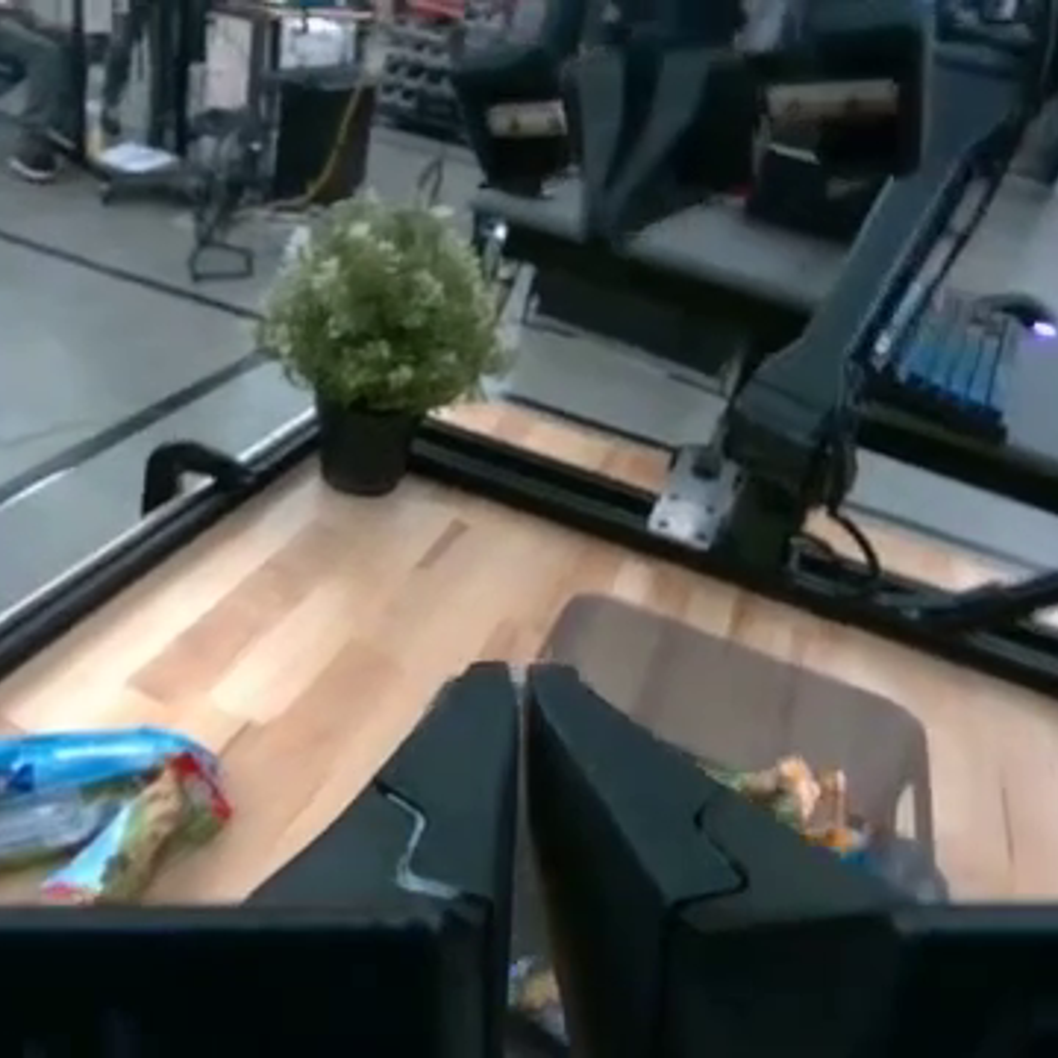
Question: What is the depth value of the small potted plant? A rough figure will do.
Answer: 25 inches

Question: Can you estimate how wide the small potted plant actually is? A rough figure will do.
Answer: 6 inches

